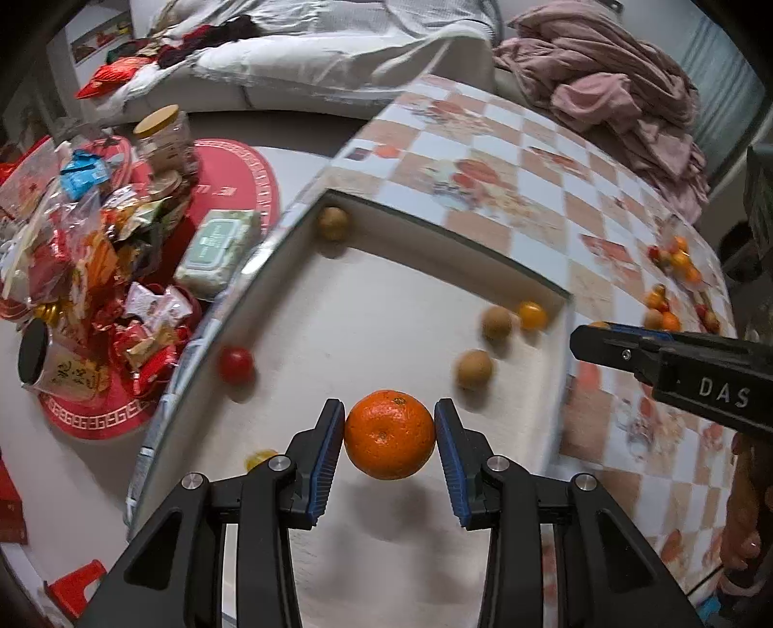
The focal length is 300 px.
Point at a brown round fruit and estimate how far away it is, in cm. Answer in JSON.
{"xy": [473, 367], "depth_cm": 17.2}
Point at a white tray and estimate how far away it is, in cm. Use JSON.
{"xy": [387, 310], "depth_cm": 20.6}
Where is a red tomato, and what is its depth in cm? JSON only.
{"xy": [235, 363], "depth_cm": 16.0}
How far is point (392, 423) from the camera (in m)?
0.106
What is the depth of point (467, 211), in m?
0.262
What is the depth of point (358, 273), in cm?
21.6
